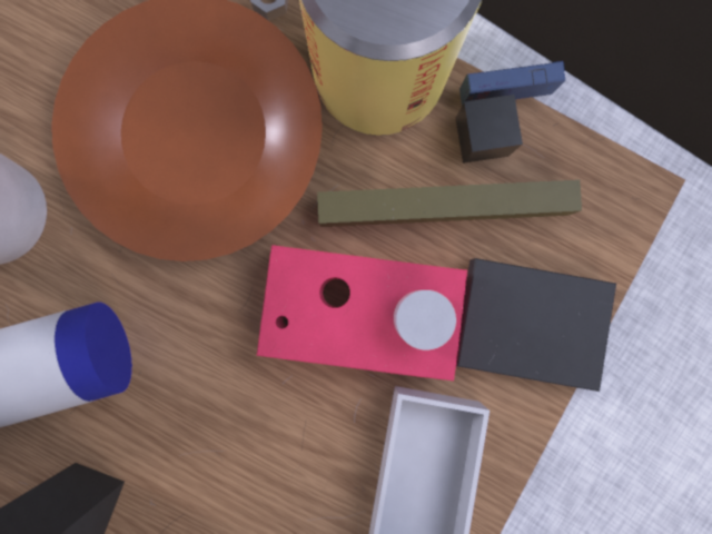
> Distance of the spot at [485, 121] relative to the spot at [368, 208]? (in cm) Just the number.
7.6
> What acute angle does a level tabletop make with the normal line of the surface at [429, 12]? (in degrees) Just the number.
90
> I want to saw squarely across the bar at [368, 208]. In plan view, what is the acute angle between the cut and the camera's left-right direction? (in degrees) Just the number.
84
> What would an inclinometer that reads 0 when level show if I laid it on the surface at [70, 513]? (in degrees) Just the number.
90
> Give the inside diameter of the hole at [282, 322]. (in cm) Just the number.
0.7
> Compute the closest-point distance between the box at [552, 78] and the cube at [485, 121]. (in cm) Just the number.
0.5
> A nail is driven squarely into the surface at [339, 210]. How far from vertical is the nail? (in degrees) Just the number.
0
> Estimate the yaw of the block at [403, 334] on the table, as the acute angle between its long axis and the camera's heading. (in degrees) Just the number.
86
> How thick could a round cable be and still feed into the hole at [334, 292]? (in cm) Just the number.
1.6
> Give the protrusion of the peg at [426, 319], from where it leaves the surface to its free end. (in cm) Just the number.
1.8
